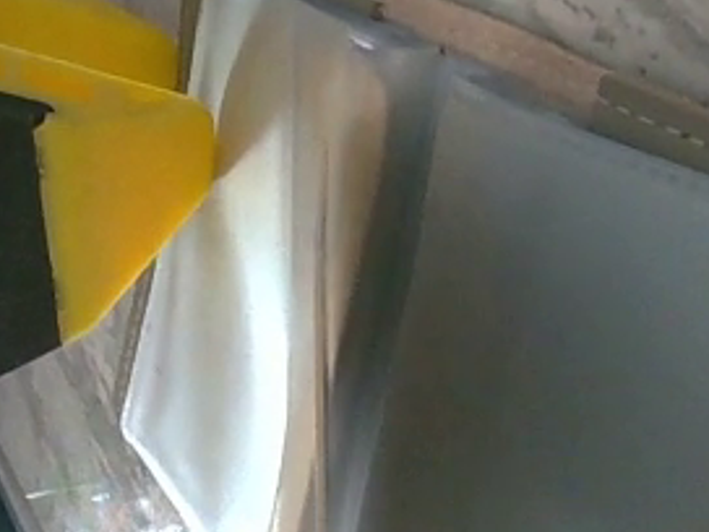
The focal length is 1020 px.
Let me know the depth of point 147,105. Use cm.
Answer:
14.9
Can you tell me whether point 3,209 or point 689,217 is closer to the camera?
Answer:
point 689,217
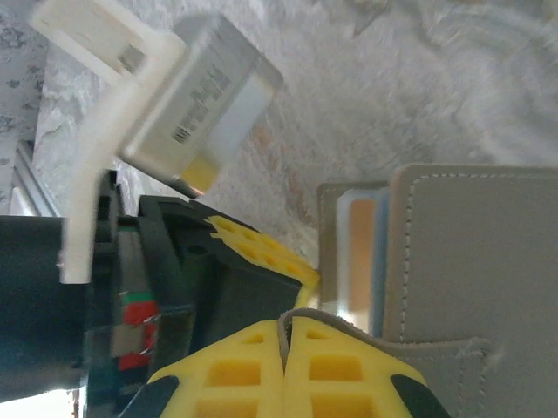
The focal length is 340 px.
Let me know the depth of point 476,383. Use cm.
Answer:
9.7
Can you tell me whether the grey labelled module @ 205,100 or the card @ 361,252 is closer to the camera?
Answer:
grey labelled module
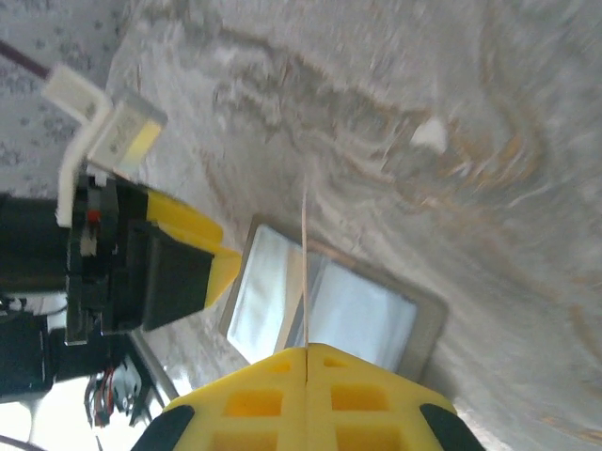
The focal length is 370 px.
Let me know the depth of the holder @ 366,308. Use cm.
Answer:
21.2
Can you tell me whether point 399,113 or point 395,402 is closer to the camera?
Answer:
point 395,402
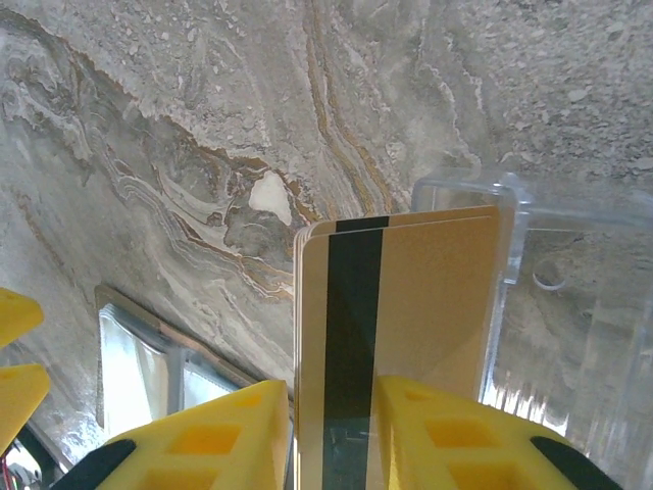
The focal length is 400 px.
Let me know the depth of the marble-look tabletop @ 153,123. Use cm.
Answer:
18.0
Can you tell me whether point 136,174 or point 588,324 is closer to the camera?
Answer:
point 588,324
